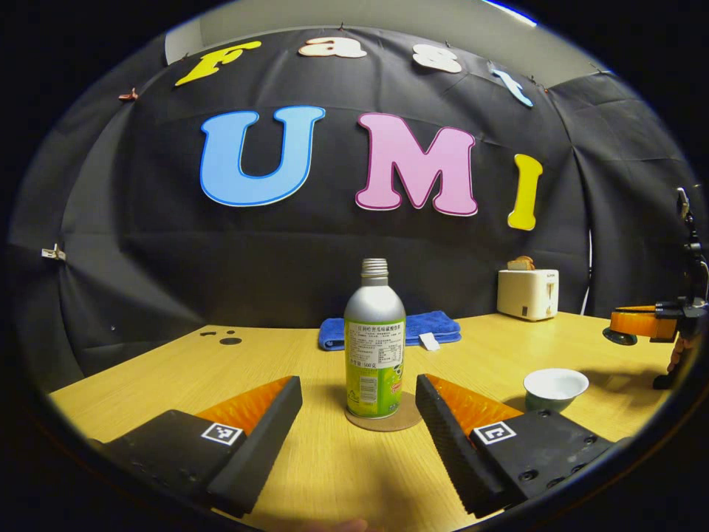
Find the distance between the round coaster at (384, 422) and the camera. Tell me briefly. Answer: Around 7.4 inches.
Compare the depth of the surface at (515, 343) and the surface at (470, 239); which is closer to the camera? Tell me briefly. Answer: The surface at (515, 343) sits closer.
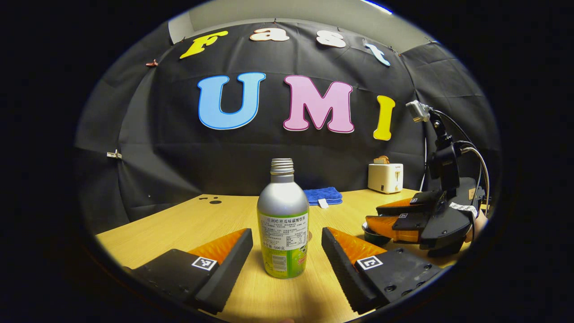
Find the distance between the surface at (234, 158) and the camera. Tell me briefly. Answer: Around 22.6 inches.
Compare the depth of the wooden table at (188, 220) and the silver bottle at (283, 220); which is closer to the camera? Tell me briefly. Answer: The silver bottle sits closer.
